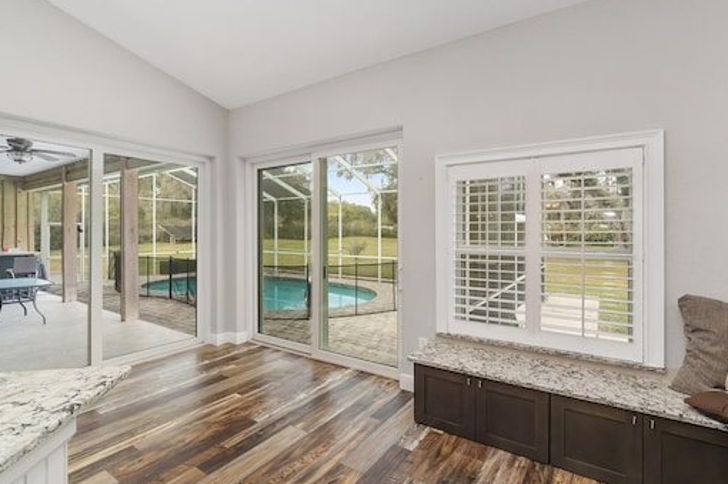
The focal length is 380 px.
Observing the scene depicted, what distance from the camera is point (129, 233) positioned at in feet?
13.4

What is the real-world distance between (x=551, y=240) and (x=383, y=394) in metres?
1.82

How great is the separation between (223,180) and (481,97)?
318 centimetres

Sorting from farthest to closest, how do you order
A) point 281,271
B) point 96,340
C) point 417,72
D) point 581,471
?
point 281,271 → point 96,340 → point 417,72 → point 581,471

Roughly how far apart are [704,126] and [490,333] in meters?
1.85

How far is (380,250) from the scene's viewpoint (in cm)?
377

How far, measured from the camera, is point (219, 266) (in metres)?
4.64

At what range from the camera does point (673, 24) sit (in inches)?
84.6

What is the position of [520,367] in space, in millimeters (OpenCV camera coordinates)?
(1027, 817, 2463)

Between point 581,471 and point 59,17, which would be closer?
point 581,471

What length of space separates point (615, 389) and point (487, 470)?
87cm

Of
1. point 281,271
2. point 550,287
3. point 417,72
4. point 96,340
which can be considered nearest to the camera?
point 550,287

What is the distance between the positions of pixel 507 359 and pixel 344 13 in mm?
2756

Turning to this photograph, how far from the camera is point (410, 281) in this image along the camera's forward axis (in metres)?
3.25

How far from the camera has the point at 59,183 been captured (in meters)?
3.53

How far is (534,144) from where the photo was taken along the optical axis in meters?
2.57

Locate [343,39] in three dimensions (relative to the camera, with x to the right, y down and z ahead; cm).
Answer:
(-16, -167, 306)

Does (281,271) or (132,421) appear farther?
(281,271)

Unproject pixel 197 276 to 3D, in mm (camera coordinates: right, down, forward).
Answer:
(-1955, 394, 4592)

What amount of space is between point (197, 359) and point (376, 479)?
264 centimetres

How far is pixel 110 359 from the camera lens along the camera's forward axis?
3.86 meters

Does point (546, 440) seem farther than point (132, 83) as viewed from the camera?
No

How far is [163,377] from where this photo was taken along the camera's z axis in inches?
142
